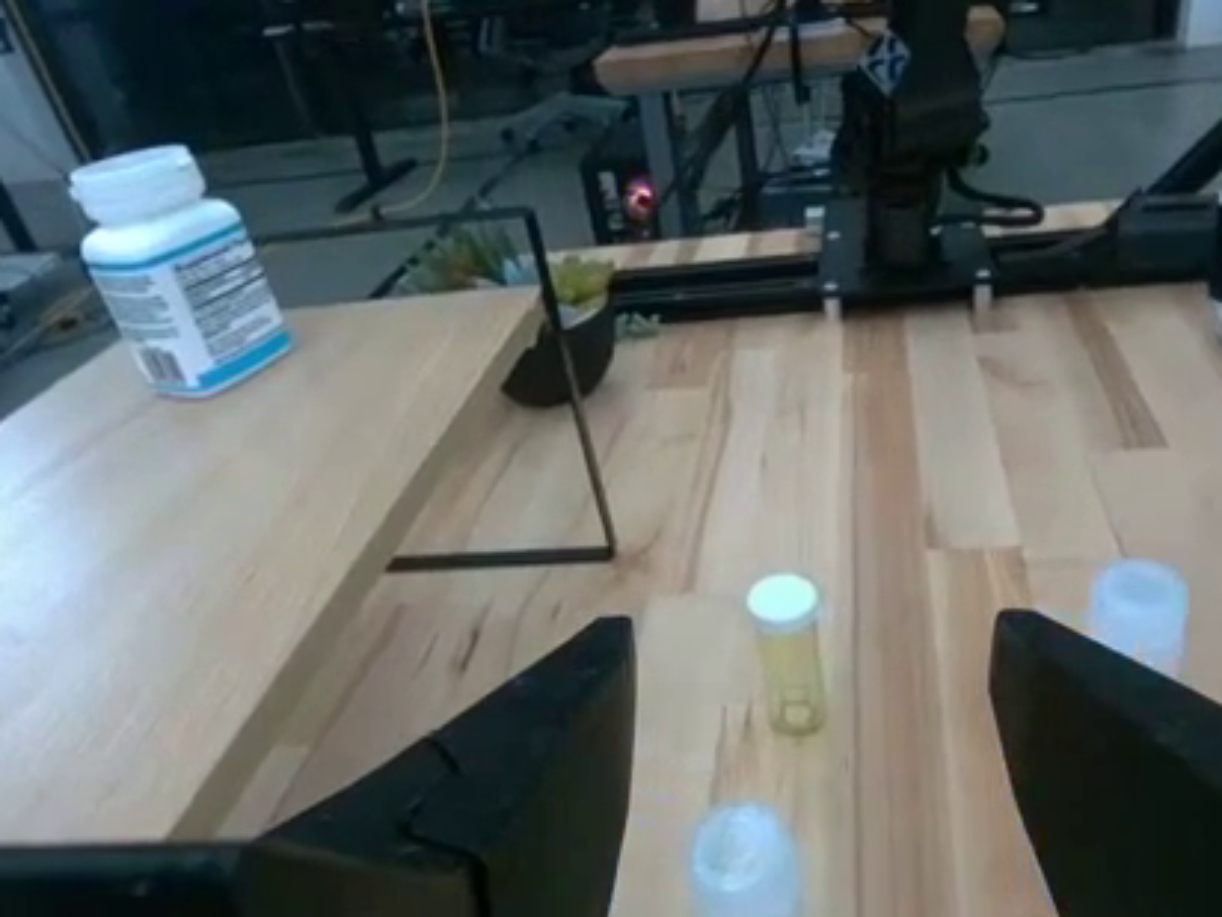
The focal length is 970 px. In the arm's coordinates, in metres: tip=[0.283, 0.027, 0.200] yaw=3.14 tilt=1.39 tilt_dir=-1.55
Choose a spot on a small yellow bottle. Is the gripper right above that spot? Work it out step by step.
Small yellow bottle: pixel (784, 597)
Going straight down, the gripper lands: below the image
Gap right in the image ≈ -0.006 m
Gap up in the image ≈ 0.201 m
Image right, in the arm's axes = (cos(yaw), sin(yaw)) = (cos(3.14), sin(3.14)) = (-1.000, 0.002)
Image up, in the arm's axes = (-sin(yaw), cos(yaw)) = (-0.002, -1.000)
Move = gap right * image right + gap up * image up = -0.006 * (-1.000, 0.002) + 0.201 * (-0.002, -1.000) = (0.006, -0.201) m
New position = tip + move = (0.283, 0.027) + (0.006, -0.201) = (0.289, -0.174) m
Length of the move = sqrt(0.006^2 + (-0.201)^2) = 0.201 m
Lined up (within 0.02 m)? 0.201 >= 0.02, so no
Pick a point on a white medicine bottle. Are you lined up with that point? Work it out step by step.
White medicine bottle: pixel (170, 259)
Going straight down, the gripper lands: below the image
Gap right in the image ≈ -0.207 m
Gap up in the image ≈ 0.246 m
Image right, in the arm's axes = (cos(yaw), sin(yaw)) = (cos(3.14), sin(3.14)) = (-1.000, 0.002)
Image up, in the arm's axes = (-sin(yaw), cos(yaw)) = (-0.002, -1.000)
Move = gap right * image right + gap up * image up = -0.207 * (-1.000, 0.002) + 0.246 * (-0.002, -1.000) = (0.207, -0.246) m
New position = tip + move = (0.283, 0.027) + (0.207, -0.246) = (0.490, -0.219) m
Length of the move = sqrt(0.207^2 + (-0.246)^2) = 0.322 m
Lined up (within 0.02 m)? 0.322 >= 0.02, so no
